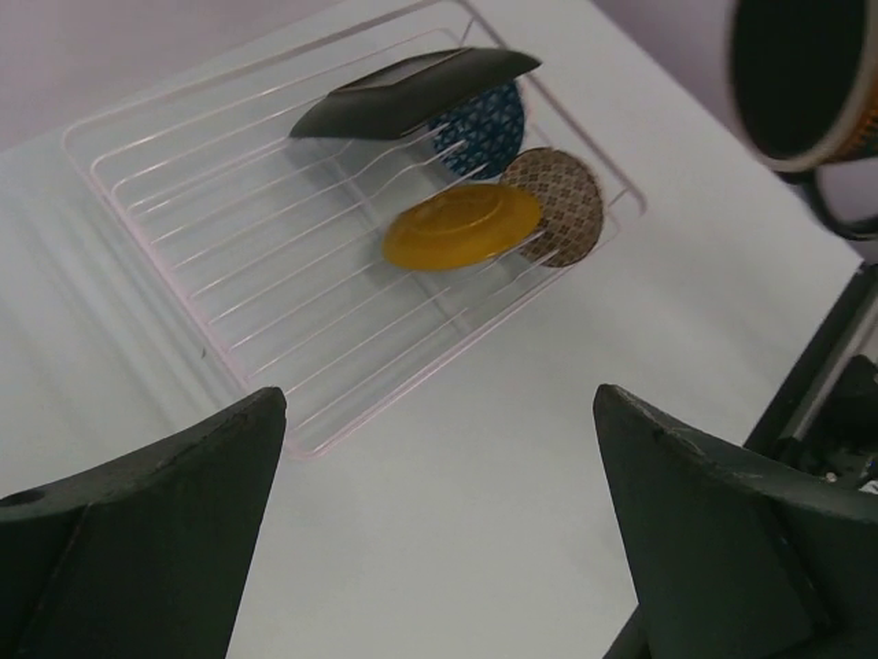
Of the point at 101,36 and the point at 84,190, the point at 84,190 is lower.
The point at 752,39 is 34.0 centimetres above the table.
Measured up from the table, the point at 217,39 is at 2.0 centimetres.
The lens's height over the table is 48.2 centimetres.
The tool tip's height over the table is 34.0 centimetres.
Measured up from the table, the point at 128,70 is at 2.8 centimetres.
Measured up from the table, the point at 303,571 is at 0.0 centimetres.
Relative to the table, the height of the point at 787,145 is 33.5 centimetres.
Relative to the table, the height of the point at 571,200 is 10.1 centimetres.
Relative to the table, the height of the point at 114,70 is 3.3 centimetres.
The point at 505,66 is 16.7 centimetres above the table.
